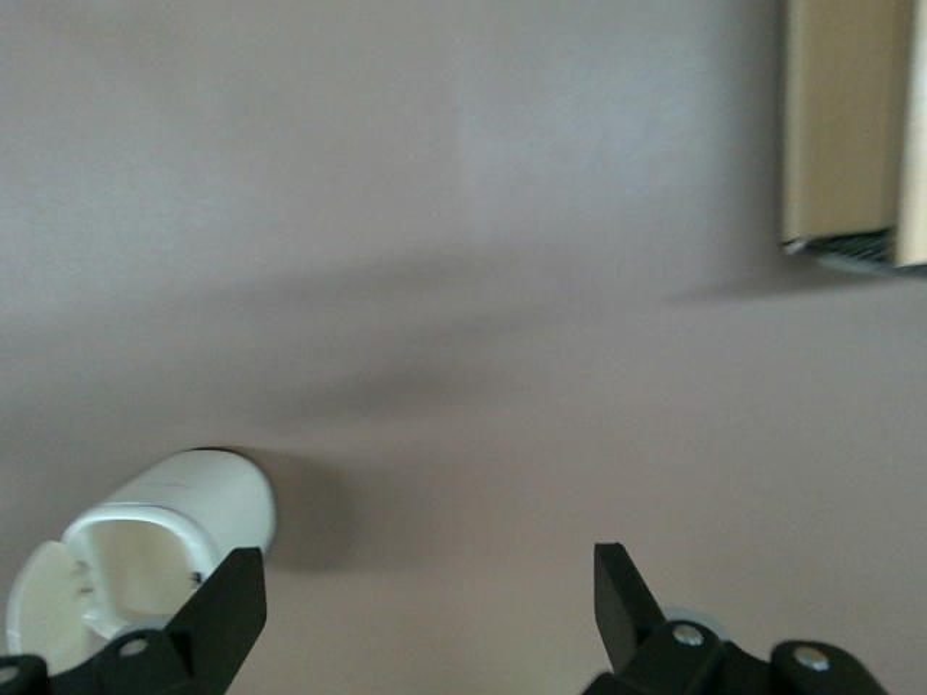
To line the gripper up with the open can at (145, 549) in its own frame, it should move 10.4 in to the left and 6.0 in down.
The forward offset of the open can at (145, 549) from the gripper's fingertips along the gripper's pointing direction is 11.4 in.
